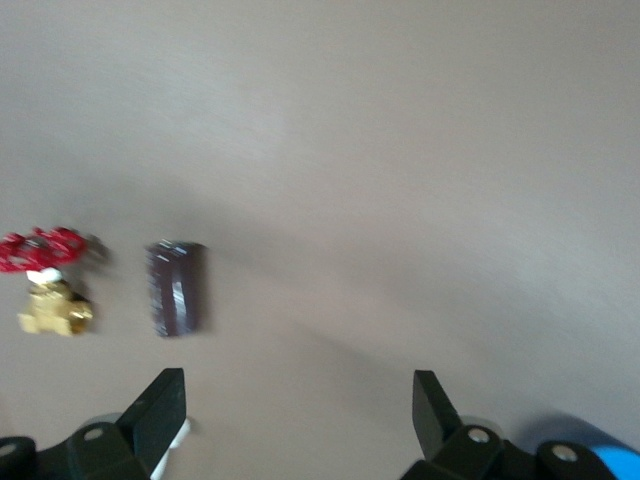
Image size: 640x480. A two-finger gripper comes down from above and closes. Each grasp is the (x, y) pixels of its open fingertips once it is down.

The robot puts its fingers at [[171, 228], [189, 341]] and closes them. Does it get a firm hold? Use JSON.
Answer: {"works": true}

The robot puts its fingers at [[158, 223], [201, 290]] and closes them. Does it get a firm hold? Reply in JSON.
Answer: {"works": false, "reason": "finger_hits_object"}

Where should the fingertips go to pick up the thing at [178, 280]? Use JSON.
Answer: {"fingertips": [[150, 286], [214, 285]]}

